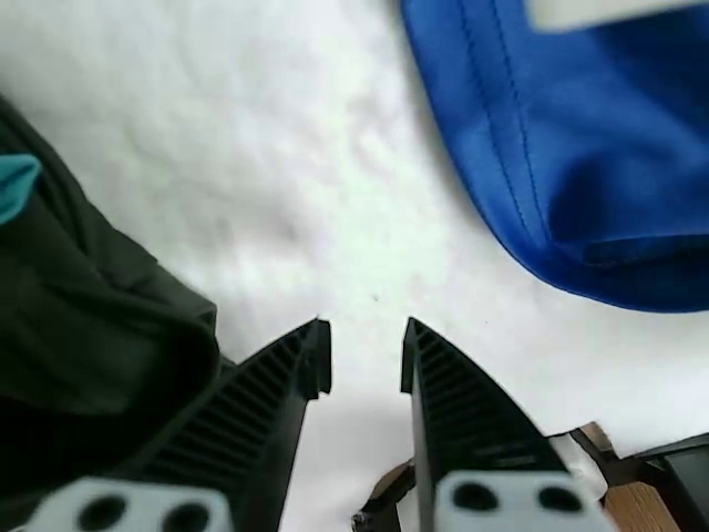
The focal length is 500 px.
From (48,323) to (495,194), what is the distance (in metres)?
0.108

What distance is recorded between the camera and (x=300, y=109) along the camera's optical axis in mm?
115

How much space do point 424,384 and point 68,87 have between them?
0.096 metres

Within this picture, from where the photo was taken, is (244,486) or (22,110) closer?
(244,486)

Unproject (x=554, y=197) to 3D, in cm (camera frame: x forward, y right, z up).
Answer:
(13.8, 5.5, 1.9)

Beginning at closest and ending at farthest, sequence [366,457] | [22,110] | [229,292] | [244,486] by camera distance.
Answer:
[244,486] < [22,110] < [229,292] < [366,457]

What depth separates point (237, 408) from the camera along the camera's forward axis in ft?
0.319

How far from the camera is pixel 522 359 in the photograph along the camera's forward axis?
0.643 feet

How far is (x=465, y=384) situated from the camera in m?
0.104

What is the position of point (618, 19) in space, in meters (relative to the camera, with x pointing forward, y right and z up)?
(0.110, 0.058, 0.054)

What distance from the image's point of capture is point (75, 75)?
10.2cm

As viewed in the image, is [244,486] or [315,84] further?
[315,84]

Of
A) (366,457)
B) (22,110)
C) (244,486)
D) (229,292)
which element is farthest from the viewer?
(366,457)

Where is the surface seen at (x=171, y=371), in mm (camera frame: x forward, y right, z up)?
(119, -43, -25)

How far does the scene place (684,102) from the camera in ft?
0.405

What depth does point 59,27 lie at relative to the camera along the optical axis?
96 mm

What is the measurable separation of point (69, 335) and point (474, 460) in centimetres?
8.2

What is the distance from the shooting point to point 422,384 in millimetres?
104

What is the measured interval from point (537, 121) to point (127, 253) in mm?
105

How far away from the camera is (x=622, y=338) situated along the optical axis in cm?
19.6

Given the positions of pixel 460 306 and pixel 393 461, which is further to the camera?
pixel 393 461

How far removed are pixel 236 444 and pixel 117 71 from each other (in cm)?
7.8
